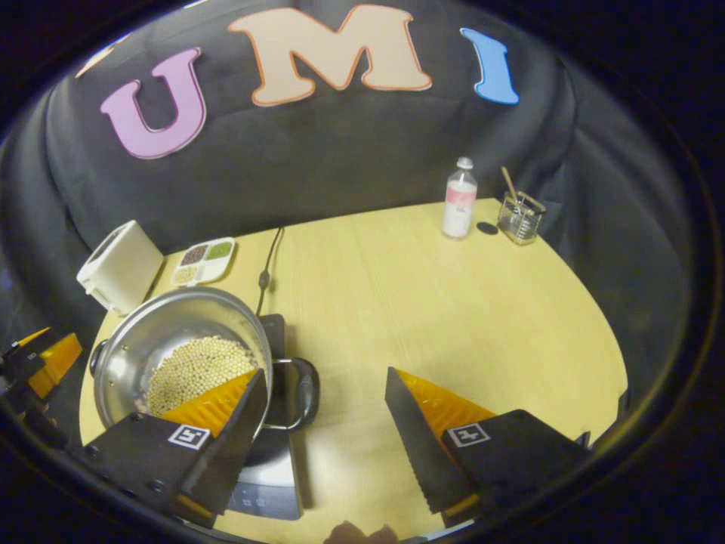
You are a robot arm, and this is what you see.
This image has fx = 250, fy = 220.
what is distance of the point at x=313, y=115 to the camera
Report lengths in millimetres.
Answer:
I'd say 376 millimetres.
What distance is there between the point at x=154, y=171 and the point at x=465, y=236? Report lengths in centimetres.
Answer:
Roughly 70.8 centimetres in a straight line.
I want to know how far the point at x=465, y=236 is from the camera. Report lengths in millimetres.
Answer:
The camera is 507 millimetres from the point at x=465, y=236.
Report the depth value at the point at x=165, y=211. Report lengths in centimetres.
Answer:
It's 40.9 centimetres away.
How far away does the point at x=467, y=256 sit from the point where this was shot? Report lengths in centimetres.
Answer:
The depth is 46.5 centimetres.
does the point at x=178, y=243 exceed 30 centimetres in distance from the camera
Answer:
Yes
